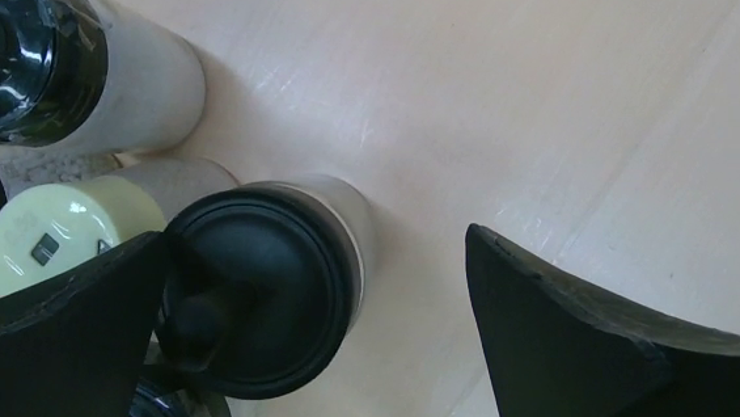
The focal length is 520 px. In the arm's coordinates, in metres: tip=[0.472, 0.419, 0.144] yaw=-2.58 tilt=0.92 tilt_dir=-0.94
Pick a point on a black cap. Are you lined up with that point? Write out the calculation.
Black cap: at (270, 241)
Where the gripper would land if it went straight down: (314, 239)
Gap right in the picture ≈ -0.012 m
Gap up in the picture ≈ 0.000 m
Picture right, in the arm's axes = (cos(yaw), sin(yaw)) = (cos(-2.58), sin(-2.58)) = (-0.846, -0.533)
Picture up, in the arm's axes = (-sin(yaw), cos(yaw)) = (0.533, -0.846)
Move = gap right × picture right + gap up × picture up = -0.012 × (-0.846, -0.533) + 0.000 × (0.533, -0.846) = (0.010, 0.006) m
New position = tip + move = (0.472, 0.419) + (0.010, 0.006) = (0.482, 0.425) m
Distance to move = √(0.010² + 0.006²) = 0.012 m
Lined up (within 0.02 m)? 0.012 < 0.02, so yes
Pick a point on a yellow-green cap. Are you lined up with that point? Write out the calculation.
Yellow-green cap: at (55, 227)
Where the gripper would land if it went straight down: (314, 239)
Gap right in the picture ≈ -0.080 m
Gap up in the picture ≈ 0.004 m
Picture right, in the arm's axes = (cos(yaw), sin(yaw)) = (cos(-2.58), sin(-2.58)) = (-0.846, -0.533)
Picture up, in the arm's axes = (-sin(yaw), cos(yaw)) = (0.533, -0.846)
Move = gap right × picture right + gap up × picture up = -0.080 × (-0.846, -0.533) + 0.004 × (0.533, -0.846) = (0.070, 0.039) m
New position = tip + move = (0.472, 0.419) + (0.070, 0.039) = (0.542, 0.458) m
Distance to move = √(0.070² + 0.039²) = 0.080 m
Lined up (within 0.02 m)? 0.080 ≥ 0.02, so no
